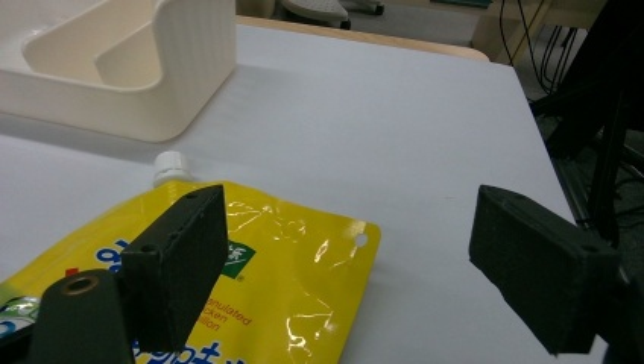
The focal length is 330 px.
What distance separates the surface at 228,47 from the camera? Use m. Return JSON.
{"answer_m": 0.27}
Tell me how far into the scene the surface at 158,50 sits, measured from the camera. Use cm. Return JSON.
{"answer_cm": 18}
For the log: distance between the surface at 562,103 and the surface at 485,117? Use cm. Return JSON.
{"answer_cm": 99}
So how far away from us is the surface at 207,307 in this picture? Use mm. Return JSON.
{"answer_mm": 147}
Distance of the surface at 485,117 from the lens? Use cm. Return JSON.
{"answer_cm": 28}
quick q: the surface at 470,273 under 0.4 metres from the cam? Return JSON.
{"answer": true}
